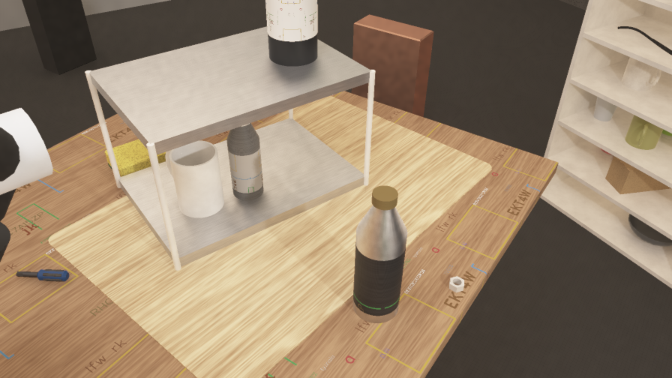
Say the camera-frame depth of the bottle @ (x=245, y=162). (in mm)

871

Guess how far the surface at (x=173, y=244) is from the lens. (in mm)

786

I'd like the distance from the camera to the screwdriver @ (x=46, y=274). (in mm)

789

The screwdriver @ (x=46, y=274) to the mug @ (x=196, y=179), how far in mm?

242

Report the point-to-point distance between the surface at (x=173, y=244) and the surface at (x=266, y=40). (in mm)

373

